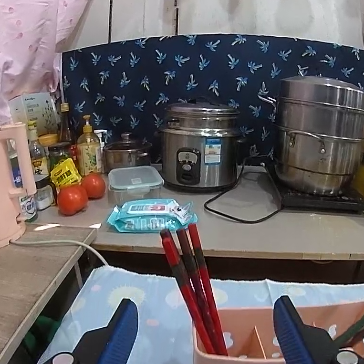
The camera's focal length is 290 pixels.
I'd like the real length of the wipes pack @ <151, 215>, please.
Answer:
approximately 20.5 centimetres
